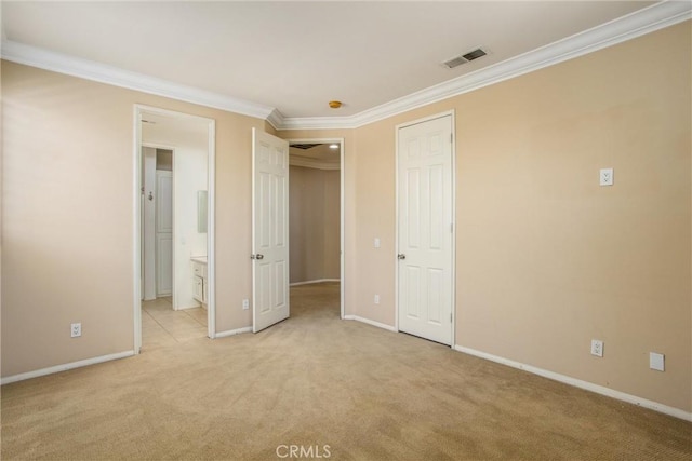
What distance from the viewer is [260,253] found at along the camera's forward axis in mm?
3920

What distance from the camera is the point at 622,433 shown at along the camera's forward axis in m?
2.01

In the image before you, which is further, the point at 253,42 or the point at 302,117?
the point at 302,117

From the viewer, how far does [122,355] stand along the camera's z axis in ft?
10.2

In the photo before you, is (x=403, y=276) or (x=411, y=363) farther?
(x=403, y=276)

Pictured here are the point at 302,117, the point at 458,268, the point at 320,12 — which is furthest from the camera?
the point at 302,117

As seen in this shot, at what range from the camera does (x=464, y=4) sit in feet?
6.96

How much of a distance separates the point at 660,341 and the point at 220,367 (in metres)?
3.25

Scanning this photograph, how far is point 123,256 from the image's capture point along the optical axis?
3111 mm

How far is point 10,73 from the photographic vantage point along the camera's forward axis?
8.52ft

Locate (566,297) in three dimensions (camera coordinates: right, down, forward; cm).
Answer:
(171, 52, 265)

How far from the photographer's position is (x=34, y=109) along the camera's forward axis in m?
2.69

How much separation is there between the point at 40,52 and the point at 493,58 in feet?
11.8

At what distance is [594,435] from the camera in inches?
78.6

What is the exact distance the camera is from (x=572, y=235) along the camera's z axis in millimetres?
2605

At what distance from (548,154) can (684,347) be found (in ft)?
5.09

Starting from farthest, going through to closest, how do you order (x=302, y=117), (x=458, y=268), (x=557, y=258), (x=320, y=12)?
1. (x=302, y=117)
2. (x=458, y=268)
3. (x=557, y=258)
4. (x=320, y=12)

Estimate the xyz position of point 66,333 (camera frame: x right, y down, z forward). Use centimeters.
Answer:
(-234, 86, 285)

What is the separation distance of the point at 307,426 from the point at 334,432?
0.17 meters

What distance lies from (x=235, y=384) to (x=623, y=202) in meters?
3.11

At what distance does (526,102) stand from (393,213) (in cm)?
173

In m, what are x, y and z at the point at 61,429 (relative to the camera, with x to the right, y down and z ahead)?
(-1.71, 1.20, 2.04)

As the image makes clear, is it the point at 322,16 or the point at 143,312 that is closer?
the point at 322,16
